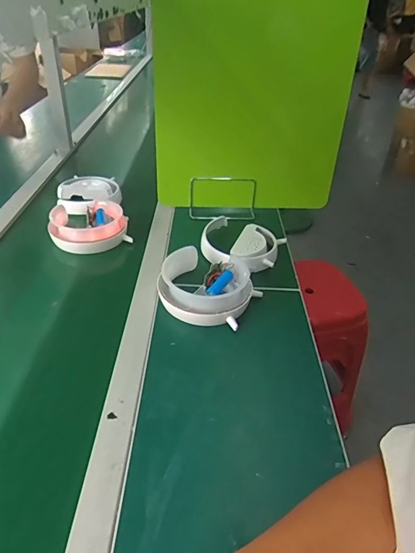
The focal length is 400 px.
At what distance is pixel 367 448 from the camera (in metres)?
1.334

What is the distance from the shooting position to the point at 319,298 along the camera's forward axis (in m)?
1.118

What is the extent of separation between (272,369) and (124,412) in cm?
21.2

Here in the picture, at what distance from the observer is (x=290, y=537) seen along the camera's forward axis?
337 millimetres

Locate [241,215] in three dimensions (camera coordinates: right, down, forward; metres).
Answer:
(0.078, -0.139, 0.917)

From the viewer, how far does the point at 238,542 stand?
390 mm

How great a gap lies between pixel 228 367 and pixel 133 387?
0.133m

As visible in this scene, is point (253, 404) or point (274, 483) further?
point (253, 404)

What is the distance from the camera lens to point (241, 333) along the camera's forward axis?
61.3 cm

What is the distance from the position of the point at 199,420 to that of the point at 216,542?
131mm

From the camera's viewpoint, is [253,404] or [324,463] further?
[253,404]

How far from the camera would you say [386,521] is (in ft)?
1.176

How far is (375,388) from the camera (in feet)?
4.411

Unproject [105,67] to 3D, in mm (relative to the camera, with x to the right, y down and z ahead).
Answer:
(-620, -1263, 2422)

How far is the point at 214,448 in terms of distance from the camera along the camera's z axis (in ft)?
1.514

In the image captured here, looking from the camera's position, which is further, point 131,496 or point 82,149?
point 82,149

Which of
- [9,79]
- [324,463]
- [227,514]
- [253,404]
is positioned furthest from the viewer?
[9,79]

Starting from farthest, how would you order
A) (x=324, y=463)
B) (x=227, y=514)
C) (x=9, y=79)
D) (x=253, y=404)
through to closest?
(x=9, y=79) → (x=253, y=404) → (x=324, y=463) → (x=227, y=514)

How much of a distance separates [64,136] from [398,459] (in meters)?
1.173

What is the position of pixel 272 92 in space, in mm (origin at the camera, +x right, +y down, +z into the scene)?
(155, -437, 950)

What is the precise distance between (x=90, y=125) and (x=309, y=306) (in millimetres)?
851

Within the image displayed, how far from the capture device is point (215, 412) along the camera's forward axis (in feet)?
1.637

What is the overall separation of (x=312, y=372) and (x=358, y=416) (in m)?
0.939
